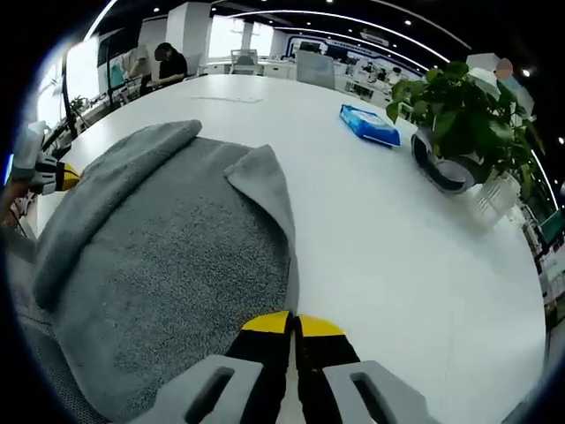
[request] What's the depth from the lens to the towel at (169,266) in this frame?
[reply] 113 mm
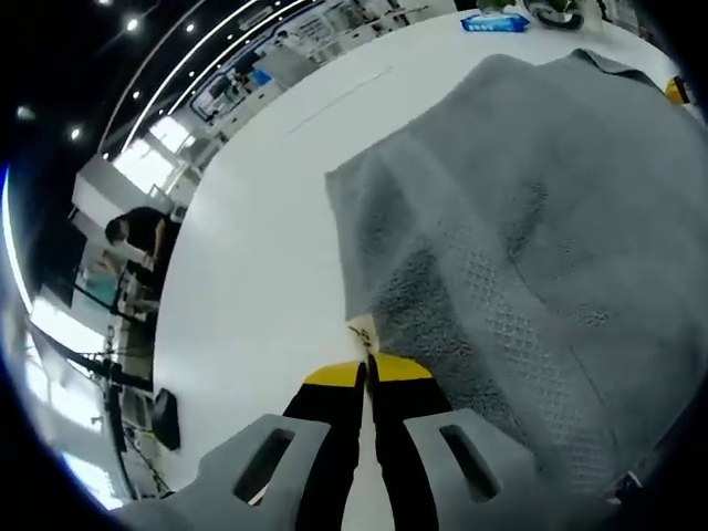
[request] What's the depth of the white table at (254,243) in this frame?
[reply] 245 mm
